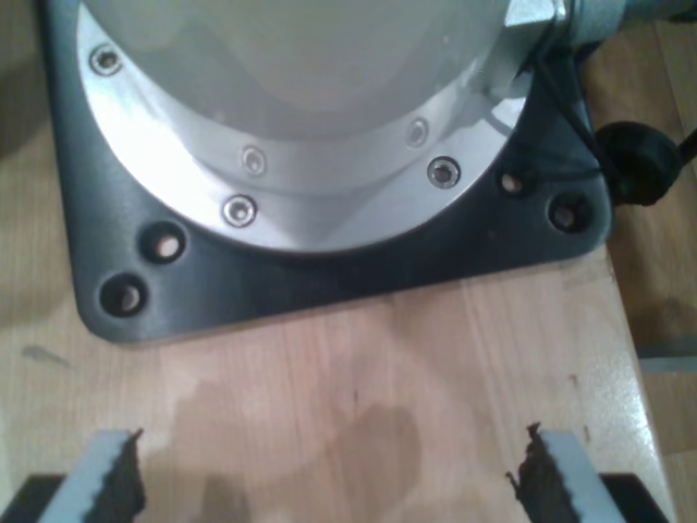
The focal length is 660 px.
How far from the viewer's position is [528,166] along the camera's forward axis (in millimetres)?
187

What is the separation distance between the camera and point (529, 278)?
0.612ft

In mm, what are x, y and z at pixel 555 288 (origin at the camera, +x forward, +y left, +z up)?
(186, -58, -6)

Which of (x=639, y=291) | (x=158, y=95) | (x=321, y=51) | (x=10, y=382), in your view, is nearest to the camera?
(x=321, y=51)

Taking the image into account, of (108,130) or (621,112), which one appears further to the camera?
(621,112)

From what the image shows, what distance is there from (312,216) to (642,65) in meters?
0.997

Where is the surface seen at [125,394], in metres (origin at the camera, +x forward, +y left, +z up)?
(0.179, 0.060, -0.034)

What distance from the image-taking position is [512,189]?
0.615 feet

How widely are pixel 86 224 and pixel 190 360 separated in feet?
0.150

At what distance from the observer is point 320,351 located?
18.2 cm

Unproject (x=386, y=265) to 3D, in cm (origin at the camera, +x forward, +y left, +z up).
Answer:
(18.1, -1.0, 0.0)

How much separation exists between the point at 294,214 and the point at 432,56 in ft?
0.202

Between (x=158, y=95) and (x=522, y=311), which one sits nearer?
(x=158, y=95)

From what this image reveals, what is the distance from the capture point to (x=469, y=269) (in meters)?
0.182

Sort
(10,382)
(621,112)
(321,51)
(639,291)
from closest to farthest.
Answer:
1. (321,51)
2. (10,382)
3. (639,291)
4. (621,112)

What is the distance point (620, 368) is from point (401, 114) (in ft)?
0.315

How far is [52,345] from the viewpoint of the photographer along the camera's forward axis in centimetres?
18.0

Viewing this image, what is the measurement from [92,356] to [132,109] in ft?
0.219

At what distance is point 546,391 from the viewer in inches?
7.16

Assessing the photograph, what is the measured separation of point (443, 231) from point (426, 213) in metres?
0.013

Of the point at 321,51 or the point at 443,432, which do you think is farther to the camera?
the point at 443,432

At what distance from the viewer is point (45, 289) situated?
18.3 cm

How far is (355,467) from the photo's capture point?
0.177 meters
